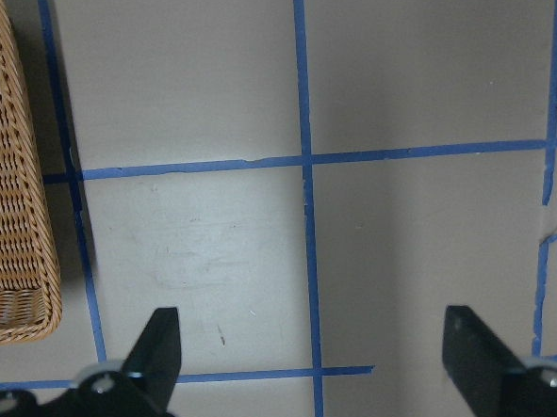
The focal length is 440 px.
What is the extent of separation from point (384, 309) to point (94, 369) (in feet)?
1.069

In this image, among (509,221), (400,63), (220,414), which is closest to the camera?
(400,63)

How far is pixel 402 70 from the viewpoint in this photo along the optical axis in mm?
420

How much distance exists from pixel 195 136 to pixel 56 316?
8.38 inches

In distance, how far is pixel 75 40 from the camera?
42.1 cm

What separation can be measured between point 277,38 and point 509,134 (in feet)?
0.799

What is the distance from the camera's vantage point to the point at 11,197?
1.429ft

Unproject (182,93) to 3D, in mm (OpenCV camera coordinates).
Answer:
(-93, -112, 429)

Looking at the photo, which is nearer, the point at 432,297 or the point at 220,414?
the point at 432,297

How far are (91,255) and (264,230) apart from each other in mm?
185

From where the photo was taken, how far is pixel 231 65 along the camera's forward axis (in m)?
0.423

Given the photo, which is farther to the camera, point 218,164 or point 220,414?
point 220,414

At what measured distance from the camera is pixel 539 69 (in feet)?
1.368

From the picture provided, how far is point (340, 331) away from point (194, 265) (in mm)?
173

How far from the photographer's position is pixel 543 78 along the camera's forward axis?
1.373 feet

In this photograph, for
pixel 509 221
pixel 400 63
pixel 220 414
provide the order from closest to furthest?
1. pixel 400 63
2. pixel 509 221
3. pixel 220 414

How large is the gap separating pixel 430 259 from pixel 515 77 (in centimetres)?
19.4

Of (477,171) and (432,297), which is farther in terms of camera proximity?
(432,297)

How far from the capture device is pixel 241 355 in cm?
48.6

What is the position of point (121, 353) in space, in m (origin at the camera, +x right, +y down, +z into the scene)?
(-0.175, 0.161, 0.489)

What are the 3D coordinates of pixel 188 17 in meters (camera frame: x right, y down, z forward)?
(-0.084, -0.180, 0.415)

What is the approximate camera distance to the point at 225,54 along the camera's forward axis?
42.1 centimetres

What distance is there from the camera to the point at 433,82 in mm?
422
